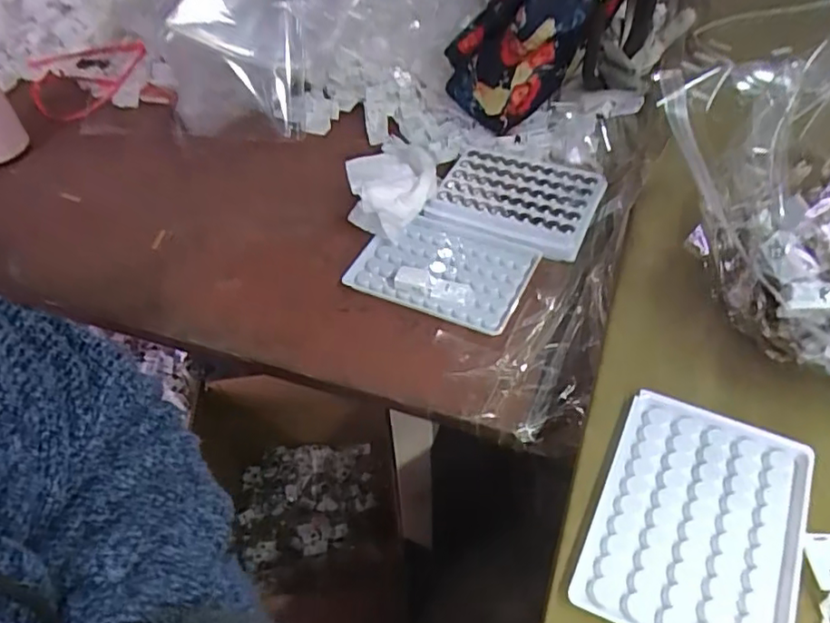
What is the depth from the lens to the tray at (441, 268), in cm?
47.4
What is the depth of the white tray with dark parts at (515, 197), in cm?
50.4
